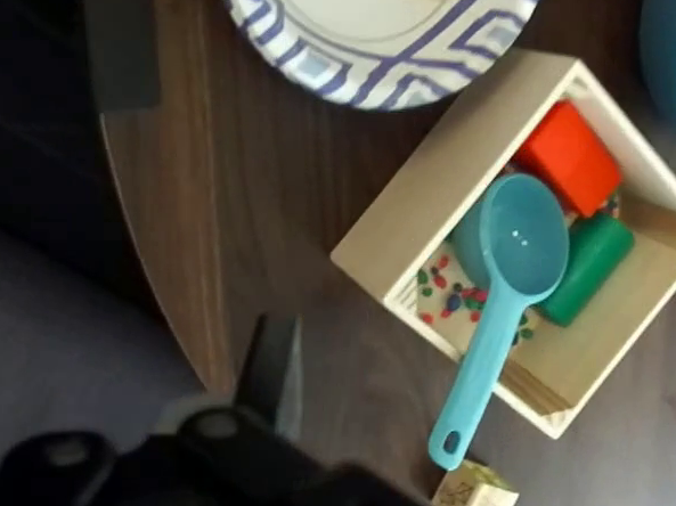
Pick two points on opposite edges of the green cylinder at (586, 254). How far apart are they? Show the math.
Real size ≈ 6.3 cm
Endpoints: (540, 313), (617, 217)
Apparent size = √((617 - 540)² + (313 - 217)²) = 123 px
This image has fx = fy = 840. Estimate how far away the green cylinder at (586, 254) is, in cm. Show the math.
Distance from the camera = focal length × real size / apparent size = 840 × 6.3 / 123 = 43.0 cm
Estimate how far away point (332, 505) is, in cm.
9.1
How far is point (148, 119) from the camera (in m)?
0.347
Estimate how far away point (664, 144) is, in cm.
46.2
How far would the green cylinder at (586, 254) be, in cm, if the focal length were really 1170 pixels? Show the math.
Distance from the camera = focal length × real size / apparent size = 1170 × 6.3 / 123 = 59.9 cm
